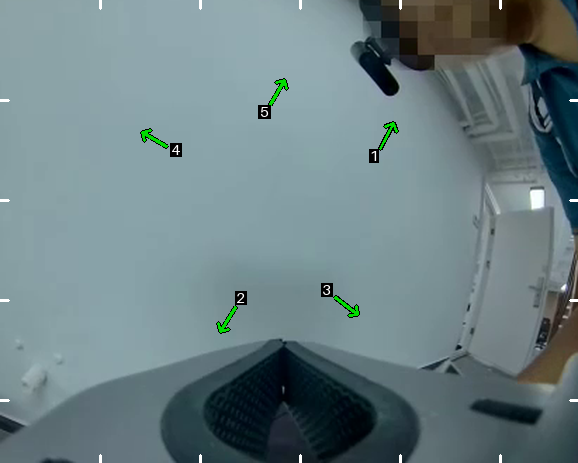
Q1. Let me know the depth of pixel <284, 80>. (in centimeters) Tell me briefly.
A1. Estimated at 69.4 cm.

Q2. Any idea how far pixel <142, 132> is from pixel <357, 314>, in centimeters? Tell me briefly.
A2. Looks like 108.1 cm.

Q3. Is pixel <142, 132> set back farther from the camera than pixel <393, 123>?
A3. No.

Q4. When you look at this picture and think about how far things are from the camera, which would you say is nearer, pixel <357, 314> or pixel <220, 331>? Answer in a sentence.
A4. Pixel <220, 331> is in front.

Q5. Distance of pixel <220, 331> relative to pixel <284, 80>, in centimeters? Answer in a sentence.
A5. It comes to 91.2 cm.

